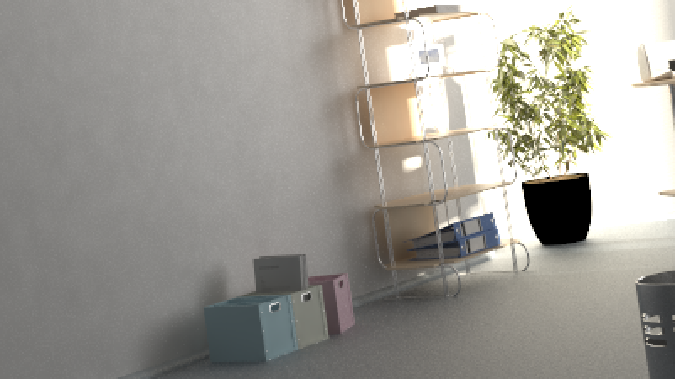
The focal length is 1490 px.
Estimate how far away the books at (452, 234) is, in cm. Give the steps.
Opposite edges: (413, 252), (497, 228)
Actual size ≈ 36.5 cm
Size in the image = sqrt((497 - 413)^2 + (252 - 228)^2) = 87 px
Depth = focal length * actual size / size in the image = 1490 * 36.5 / 87 = 625.1 cm
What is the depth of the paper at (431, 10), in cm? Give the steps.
Opposite edges: (394, 13), (477, 11)
Actual size ≈ 35.5 cm
Size in the image = sqrt((477 - 394)^2 + (13 - 11)^2) = 83 px
Depth = focal length * actual size / size in the image = 1490 * 35.5 / 83 = 637.3 cm
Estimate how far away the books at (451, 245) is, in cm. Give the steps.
Opposite edges: (412, 244), (499, 241)
Actual size ≈ 36.4 cm
Size in the image = sqrt((499 - 412)^2 + (244 - 241)^2) = 87 px
Depth = focal length * actual size / size in the image = 1490 * 36.4 / 87 = 623.4 cm
